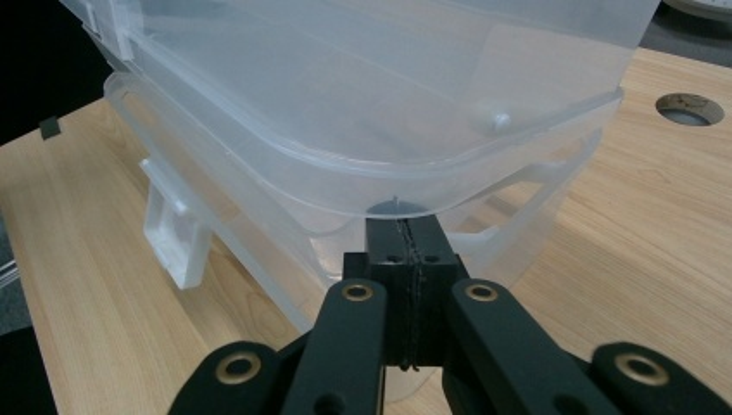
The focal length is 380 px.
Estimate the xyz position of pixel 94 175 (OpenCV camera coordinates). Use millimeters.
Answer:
(-282, -33, 388)

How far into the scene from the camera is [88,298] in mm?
286

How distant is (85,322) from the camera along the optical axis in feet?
0.892

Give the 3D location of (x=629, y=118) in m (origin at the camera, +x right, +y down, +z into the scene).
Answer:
(0.239, -0.080, 0.336)

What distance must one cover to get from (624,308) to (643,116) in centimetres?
20.2

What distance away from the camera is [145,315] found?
26.9 centimetres

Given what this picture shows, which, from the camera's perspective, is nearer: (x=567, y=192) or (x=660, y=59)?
(x=567, y=192)

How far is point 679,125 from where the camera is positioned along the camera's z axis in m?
0.321

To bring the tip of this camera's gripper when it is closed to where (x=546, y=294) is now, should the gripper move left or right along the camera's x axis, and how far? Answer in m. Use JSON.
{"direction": "right", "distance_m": 0.107}

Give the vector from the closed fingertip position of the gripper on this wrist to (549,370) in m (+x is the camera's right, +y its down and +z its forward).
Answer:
(0.017, 0.017, -0.060)

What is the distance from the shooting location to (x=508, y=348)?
2.26 inches

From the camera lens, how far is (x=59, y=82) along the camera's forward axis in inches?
23.80

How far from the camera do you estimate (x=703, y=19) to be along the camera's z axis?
1.466 m

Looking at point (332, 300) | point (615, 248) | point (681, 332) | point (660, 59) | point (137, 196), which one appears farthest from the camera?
point (660, 59)

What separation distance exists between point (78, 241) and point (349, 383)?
0.372m

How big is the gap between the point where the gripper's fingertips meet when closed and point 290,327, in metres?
0.165

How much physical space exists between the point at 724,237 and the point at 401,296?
0.284 meters

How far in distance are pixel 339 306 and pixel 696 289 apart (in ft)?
0.867

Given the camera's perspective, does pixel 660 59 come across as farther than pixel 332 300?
Yes

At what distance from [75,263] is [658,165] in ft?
1.584

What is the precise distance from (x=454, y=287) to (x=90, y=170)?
1.470ft

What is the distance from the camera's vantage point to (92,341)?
0.261 meters

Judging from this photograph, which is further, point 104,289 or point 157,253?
point 104,289

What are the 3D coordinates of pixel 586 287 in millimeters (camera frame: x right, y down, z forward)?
(141, 52, 239)

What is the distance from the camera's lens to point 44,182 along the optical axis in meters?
0.393

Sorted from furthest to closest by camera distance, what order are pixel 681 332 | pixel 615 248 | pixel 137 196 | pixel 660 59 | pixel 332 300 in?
pixel 660 59, pixel 137 196, pixel 615 248, pixel 681 332, pixel 332 300

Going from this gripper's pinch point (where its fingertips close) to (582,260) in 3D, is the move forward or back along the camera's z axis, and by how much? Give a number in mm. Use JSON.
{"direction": "forward", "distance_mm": 139}
